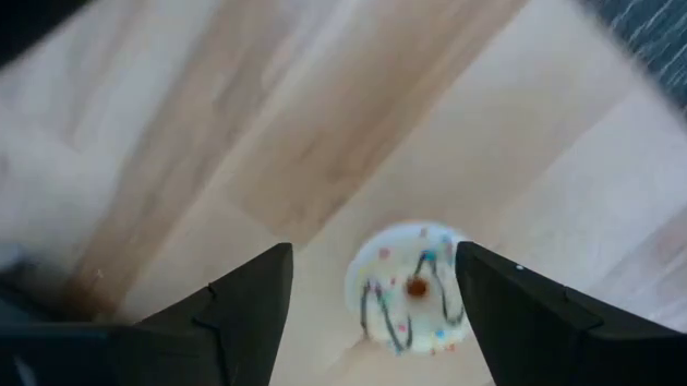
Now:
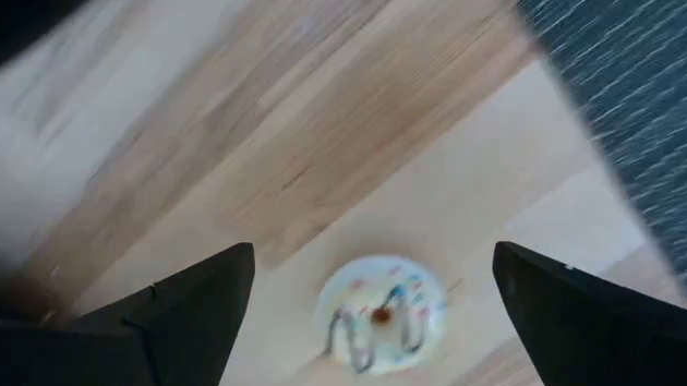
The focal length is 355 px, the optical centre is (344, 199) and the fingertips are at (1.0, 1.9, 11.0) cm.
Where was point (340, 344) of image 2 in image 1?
[375, 319]
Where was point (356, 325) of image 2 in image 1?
[388, 297]
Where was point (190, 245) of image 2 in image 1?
[221, 237]
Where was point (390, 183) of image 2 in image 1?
[405, 146]
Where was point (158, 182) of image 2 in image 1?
[178, 178]
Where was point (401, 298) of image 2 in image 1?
[434, 263]
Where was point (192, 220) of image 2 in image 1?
[217, 211]
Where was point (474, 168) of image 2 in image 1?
[494, 116]
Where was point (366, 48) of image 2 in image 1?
[357, 6]
